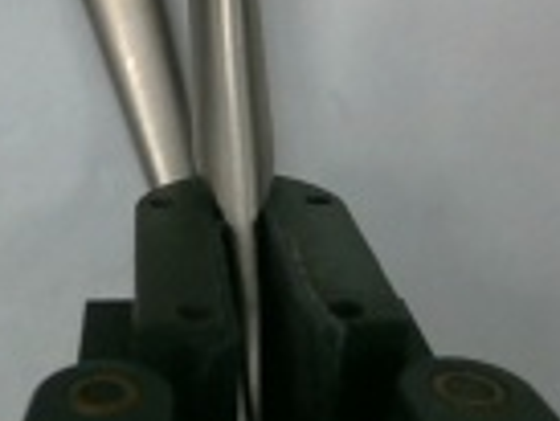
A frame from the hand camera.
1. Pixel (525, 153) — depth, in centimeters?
11.8 centimeters
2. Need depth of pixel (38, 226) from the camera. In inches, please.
4.5 inches
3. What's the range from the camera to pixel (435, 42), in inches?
4.5 inches
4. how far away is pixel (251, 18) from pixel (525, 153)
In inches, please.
1.6 inches
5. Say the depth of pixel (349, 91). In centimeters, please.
11.5 centimeters
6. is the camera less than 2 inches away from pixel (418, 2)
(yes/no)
no
